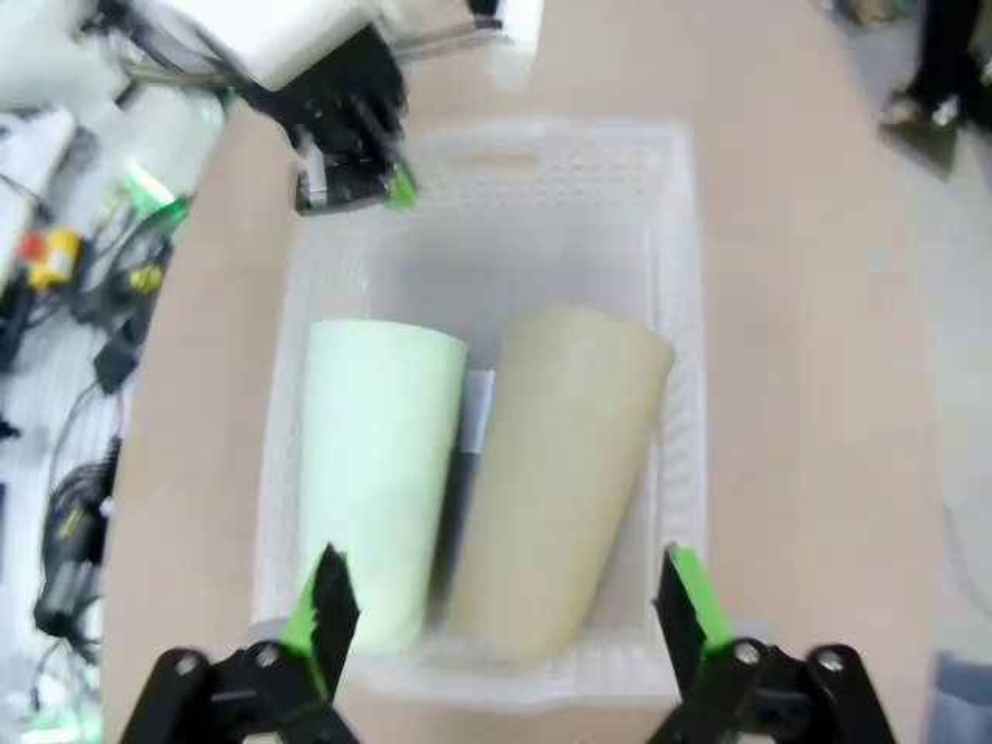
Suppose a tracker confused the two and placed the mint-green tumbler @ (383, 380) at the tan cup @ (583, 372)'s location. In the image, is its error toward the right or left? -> right
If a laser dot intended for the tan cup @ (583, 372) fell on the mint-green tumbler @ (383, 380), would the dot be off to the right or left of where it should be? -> left
